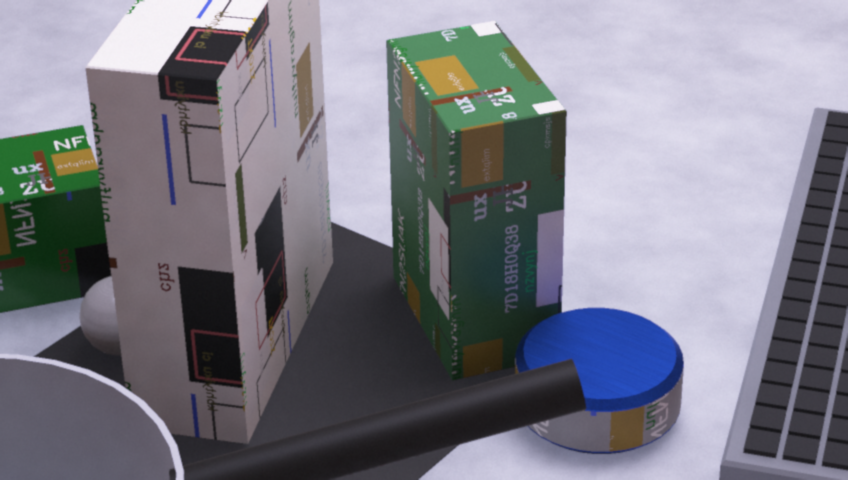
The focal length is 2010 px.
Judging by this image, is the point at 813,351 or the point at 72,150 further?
the point at 72,150

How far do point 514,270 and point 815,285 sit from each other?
0.597 feet

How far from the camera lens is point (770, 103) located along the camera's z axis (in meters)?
1.293

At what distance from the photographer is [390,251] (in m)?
1.158

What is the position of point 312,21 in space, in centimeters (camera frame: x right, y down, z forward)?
(-5.8, -11.4, 104.7)

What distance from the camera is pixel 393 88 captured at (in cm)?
105.6

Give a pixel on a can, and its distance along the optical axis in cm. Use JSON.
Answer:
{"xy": [612, 378], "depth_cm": 99.8}

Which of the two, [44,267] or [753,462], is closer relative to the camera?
[753,462]

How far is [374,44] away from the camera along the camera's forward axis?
1370 mm

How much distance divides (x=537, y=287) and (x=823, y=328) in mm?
155

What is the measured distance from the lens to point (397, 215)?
1.100 meters

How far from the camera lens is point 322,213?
1112 mm

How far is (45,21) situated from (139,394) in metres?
0.472

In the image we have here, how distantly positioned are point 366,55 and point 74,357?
1.202 ft

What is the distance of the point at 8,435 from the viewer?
2.989 ft

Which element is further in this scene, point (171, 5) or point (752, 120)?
point (752, 120)

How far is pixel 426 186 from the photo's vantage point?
1030mm

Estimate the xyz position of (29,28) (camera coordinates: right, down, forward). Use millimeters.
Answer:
(-274, -147, 1398)
